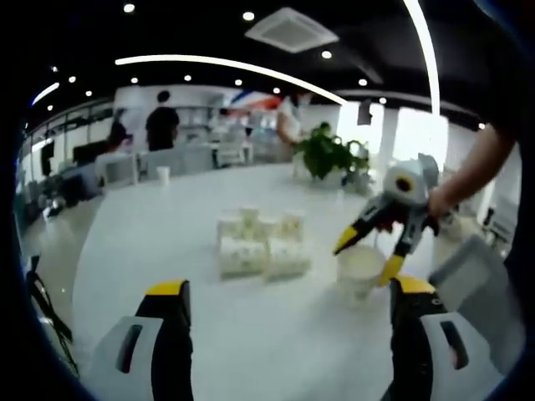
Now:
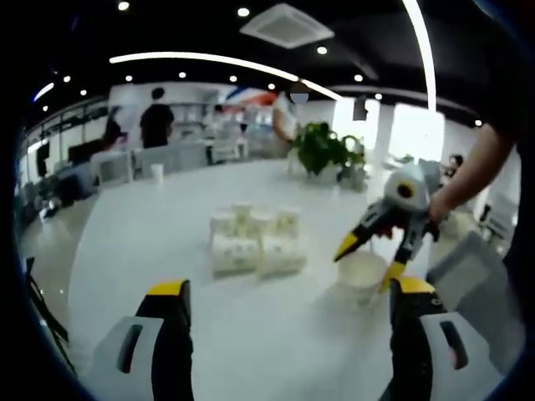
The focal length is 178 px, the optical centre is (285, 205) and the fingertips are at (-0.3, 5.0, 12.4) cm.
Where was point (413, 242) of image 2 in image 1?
[412, 236]
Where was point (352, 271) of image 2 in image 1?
[352, 264]
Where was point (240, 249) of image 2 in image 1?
[247, 252]
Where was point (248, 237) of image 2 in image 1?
[255, 240]
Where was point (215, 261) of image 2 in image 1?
[222, 263]
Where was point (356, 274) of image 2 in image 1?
[356, 268]
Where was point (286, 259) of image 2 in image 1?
[291, 262]
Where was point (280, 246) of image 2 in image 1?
[286, 250]
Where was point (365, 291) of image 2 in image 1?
[366, 284]
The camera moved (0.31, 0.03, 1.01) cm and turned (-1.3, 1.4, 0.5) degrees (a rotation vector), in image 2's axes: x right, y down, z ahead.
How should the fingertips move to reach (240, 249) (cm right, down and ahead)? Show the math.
Same point in image 1: (247, 252)
Lens distortion: small
Without the rotation = (247, 252) rotated by (1.3, -1.4, -0.5) degrees = (243, 248)
Shift in x = 243 − 240 = 3 px, too small to triangulate
Depth ≈ 29.4 cm
Right of the camera ≈ -7.8 cm
Down from the camera ≈ 7.5 cm
Offset = (right, down, depth) − fingertips = (-7.8, 7.5, 29.4) − (-0.3, 5.0, 12.4) = (-7.5, 2.5, 17.0) cm
If I closed now, would that point be between the fingertips? no
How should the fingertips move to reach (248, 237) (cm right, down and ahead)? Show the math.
Same point in image 1: (255, 240)
Lens distortion: small
Without the rotation = (255, 240) rotated by (1.3, -1.4, -0.5) degrees = (251, 236)
Shift in x = 251 − 248 = 3 px, too small to triangulate
Depth ≈ 35.0 cm
Right of the camera ≈ -7.4 cm
Down from the camera ≈ 6.5 cm
Offset = (right, down, depth) − fingertips = (-7.4, 6.5, 35.0) − (-0.3, 5.0, 12.4) = (-7.1, 1.5, 22.6) cm
If I closed now, would that point be between the fingertips? no
